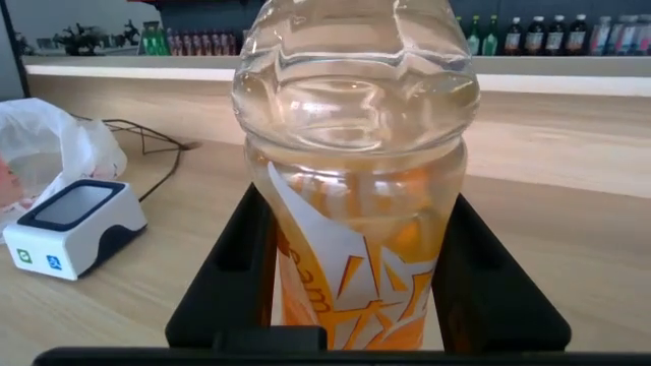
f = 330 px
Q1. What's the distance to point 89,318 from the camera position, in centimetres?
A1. 33.9 cm

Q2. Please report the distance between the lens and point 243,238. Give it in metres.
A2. 0.090 m

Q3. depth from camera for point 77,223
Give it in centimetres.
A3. 37.7 cm

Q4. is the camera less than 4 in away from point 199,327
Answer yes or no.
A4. yes

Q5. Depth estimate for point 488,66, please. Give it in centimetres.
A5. 42.4 cm

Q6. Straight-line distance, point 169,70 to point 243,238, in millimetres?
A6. 602 mm

